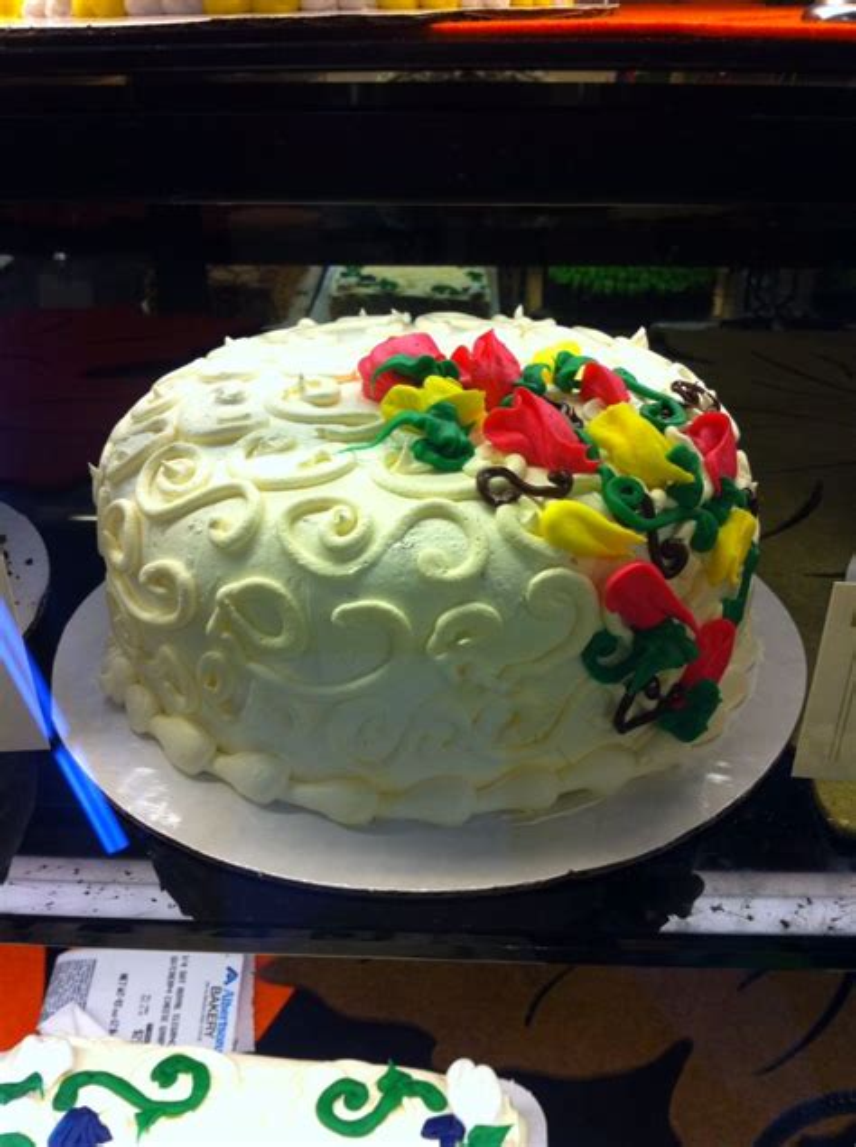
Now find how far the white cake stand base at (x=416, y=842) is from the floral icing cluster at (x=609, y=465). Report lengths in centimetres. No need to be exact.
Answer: I'd say 14 cm.
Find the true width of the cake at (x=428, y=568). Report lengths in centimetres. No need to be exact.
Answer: I'd estimate 21 cm.
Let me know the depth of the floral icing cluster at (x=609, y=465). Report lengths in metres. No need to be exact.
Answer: It's about 0.56 m away.
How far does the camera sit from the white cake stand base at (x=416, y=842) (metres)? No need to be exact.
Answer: Around 0.56 m.
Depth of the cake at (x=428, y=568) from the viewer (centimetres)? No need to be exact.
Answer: Estimated at 54 cm.
